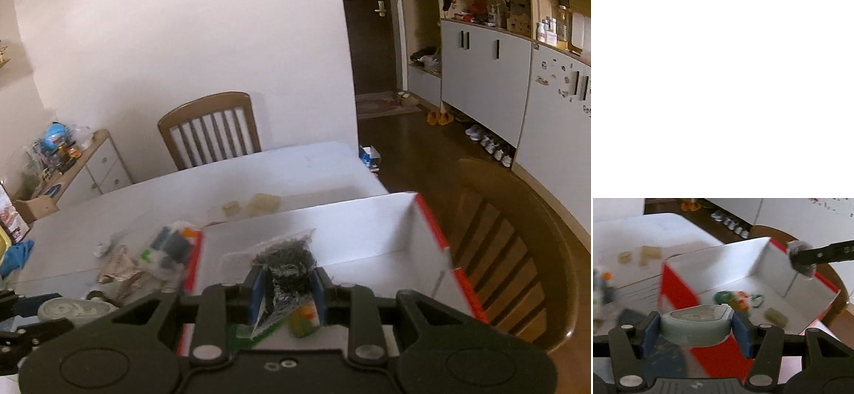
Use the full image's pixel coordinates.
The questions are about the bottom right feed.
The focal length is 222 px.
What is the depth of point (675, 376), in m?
0.295
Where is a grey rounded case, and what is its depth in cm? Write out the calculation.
Pixel: (697, 325)
Opposite edges: (660, 326), (731, 326)
Apparent size = 731 − 660 = 71 px
True size ≈ 4.2 cm
Distance from the camera = focal length × true size ÷ apparent size = 222 × 4.2 ÷ 71 = 13.1 cm
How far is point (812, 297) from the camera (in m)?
0.423
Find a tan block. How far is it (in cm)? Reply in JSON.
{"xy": [776, 316], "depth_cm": 41.3}
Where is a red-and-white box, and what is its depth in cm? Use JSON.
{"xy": [680, 290], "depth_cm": 31.6}
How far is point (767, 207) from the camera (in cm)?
205.4
